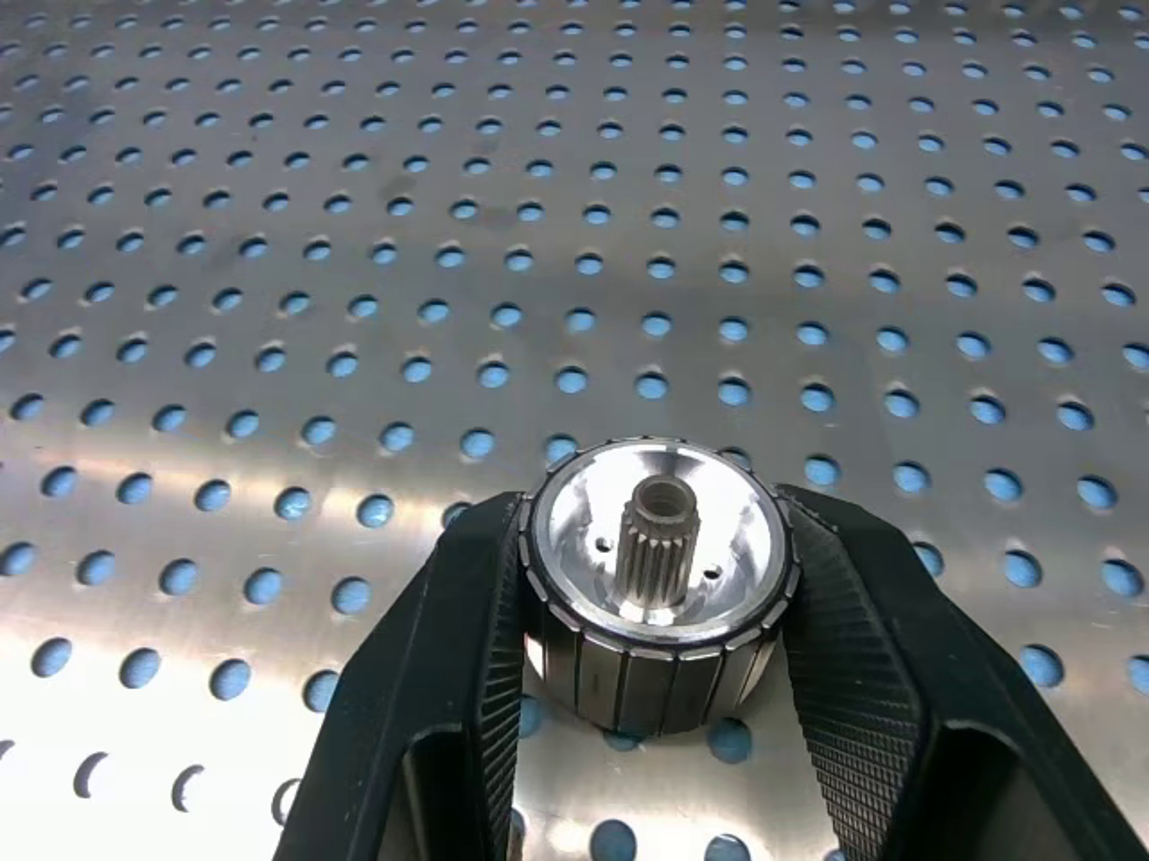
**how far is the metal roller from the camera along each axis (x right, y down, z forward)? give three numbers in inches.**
(0.4, 0.8, 3.4)

